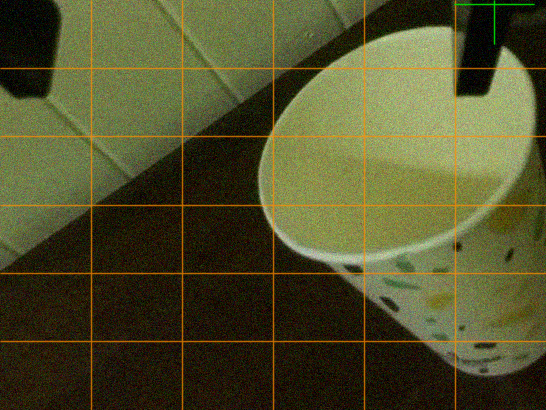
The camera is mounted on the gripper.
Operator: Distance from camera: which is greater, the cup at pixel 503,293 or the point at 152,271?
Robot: point at 152,271
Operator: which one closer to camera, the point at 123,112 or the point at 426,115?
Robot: point at 426,115
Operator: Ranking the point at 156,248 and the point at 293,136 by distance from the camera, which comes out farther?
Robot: point at 156,248
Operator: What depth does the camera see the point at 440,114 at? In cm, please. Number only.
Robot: 24.9
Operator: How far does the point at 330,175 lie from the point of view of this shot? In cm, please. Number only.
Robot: 24.8
